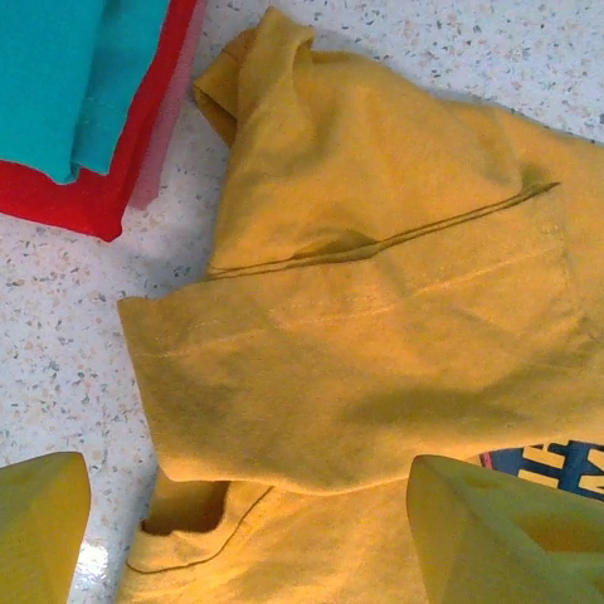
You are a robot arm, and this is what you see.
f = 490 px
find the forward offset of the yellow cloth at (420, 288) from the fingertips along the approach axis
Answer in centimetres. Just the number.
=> 10.9
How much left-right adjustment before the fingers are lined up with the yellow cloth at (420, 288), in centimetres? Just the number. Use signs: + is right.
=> 6.8
